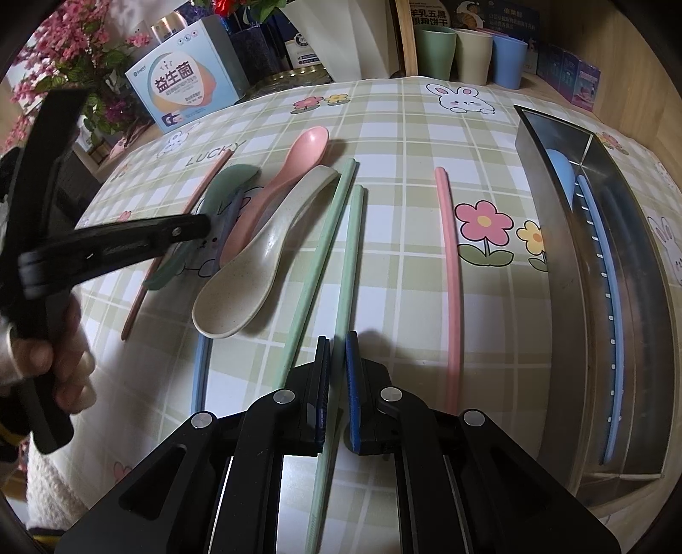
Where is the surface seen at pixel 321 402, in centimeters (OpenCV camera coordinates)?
(-0.5, 3.8, 7.8)

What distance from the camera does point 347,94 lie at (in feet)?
0.94

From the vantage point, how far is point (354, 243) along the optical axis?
0.517ft

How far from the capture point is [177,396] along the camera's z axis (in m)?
0.13

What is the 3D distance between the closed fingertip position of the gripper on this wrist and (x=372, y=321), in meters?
0.03

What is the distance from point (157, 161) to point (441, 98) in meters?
0.44

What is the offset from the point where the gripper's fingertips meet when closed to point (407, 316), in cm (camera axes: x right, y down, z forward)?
(3.5, -2.0, 0.2)

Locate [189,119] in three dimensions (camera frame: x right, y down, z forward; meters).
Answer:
(-0.364, -0.406, 0.483)

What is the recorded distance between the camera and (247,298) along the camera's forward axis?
14.2 cm

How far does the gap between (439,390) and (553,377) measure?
0.06 meters

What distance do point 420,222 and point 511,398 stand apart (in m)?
0.12

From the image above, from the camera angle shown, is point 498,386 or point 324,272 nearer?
point 498,386

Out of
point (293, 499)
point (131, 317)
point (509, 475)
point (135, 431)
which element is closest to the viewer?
point (509, 475)

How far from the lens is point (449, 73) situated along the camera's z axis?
0.995 feet

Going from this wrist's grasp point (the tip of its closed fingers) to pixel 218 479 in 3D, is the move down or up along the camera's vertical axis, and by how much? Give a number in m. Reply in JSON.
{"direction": "down", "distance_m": 0.019}

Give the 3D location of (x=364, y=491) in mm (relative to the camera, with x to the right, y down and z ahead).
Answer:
(13, 95, 93)

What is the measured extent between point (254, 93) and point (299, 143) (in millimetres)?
411

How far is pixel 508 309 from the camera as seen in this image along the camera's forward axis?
120 mm

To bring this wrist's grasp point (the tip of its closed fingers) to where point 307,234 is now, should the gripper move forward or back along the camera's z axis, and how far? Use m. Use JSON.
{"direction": "forward", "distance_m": 0.042}

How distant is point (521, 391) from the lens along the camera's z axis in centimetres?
9.8

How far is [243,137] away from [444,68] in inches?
13.12

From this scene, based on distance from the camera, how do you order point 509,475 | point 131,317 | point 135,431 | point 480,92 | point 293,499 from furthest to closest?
point 480,92, point 131,317, point 135,431, point 293,499, point 509,475

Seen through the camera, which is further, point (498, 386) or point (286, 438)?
point (498, 386)

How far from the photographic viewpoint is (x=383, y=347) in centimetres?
12.6

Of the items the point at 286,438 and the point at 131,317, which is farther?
the point at 131,317

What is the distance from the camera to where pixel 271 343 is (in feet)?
0.46

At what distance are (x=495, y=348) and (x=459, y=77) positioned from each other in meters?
0.46
